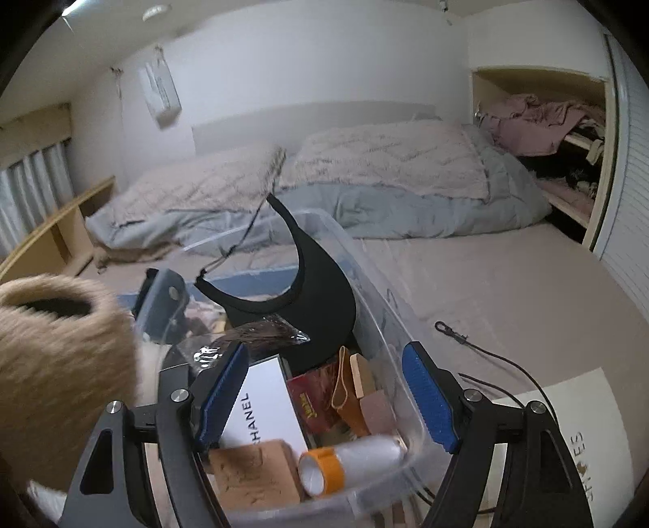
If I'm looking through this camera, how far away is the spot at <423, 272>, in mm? 560 mm
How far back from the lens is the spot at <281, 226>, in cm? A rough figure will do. 39 cm
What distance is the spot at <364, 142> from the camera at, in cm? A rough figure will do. 74 cm
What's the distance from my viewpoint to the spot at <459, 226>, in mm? 652 mm
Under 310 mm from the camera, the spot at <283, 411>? yep
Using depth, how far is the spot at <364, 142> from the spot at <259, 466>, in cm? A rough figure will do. 86 cm
